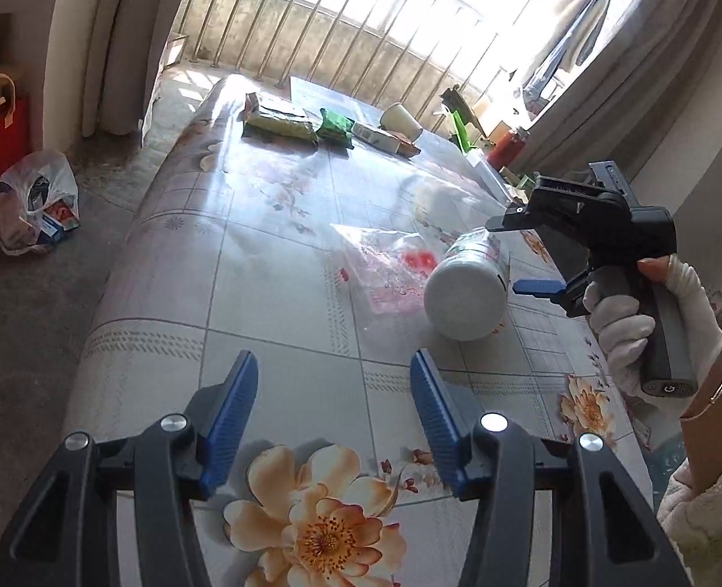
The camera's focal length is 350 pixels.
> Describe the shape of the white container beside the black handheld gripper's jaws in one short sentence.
It is cylindrical with a round end.
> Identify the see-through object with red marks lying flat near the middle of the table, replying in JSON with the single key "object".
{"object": "clear plastic bag"}
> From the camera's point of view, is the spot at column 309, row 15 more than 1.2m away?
Yep.
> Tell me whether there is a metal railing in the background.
Yes, there is.
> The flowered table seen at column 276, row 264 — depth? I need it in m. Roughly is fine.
About 0.24m.
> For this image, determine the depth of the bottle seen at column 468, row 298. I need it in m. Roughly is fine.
About 0.24m.
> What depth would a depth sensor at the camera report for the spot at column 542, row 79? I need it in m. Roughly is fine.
About 1.33m.
